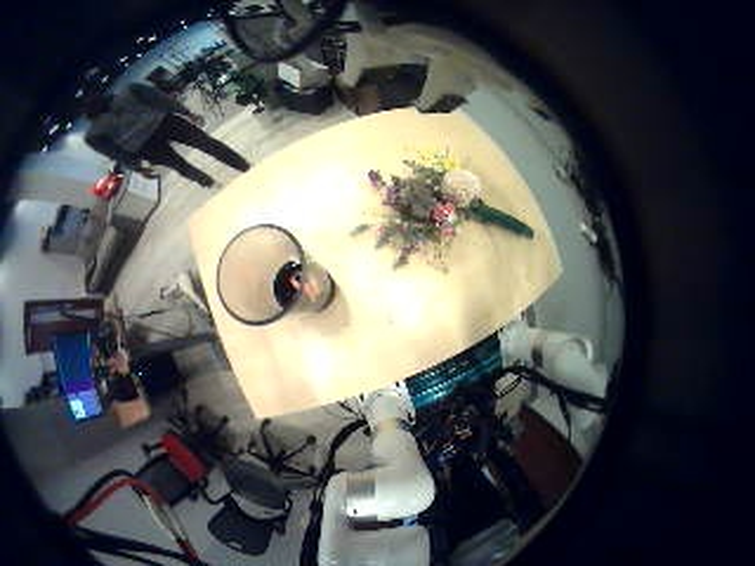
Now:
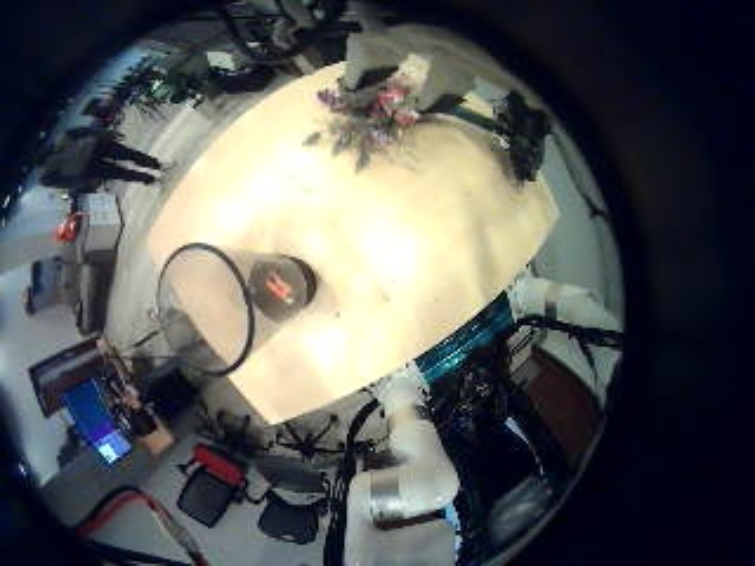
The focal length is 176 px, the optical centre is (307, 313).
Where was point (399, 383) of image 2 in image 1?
[387, 400]
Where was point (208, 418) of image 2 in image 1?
[185, 410]
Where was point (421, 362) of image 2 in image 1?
[410, 385]
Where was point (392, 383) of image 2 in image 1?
[380, 399]
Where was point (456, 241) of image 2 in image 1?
[457, 284]
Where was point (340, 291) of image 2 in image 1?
[353, 307]
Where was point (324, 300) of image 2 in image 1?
[337, 311]
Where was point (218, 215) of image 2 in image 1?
[264, 219]
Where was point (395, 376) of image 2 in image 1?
[384, 393]
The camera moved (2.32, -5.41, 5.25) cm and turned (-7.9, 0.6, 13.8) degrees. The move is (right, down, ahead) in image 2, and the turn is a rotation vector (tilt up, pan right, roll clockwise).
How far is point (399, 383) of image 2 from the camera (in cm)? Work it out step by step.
Match in image 1: (387, 400)
Lens distortion: too large to triangulate
Depth by eye ≈ 38.9 cm
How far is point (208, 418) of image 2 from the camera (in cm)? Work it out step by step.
Match in image 1: (185, 410)
Lens distortion: too large to triangulate
Depth by eye ≈ 168.4 cm
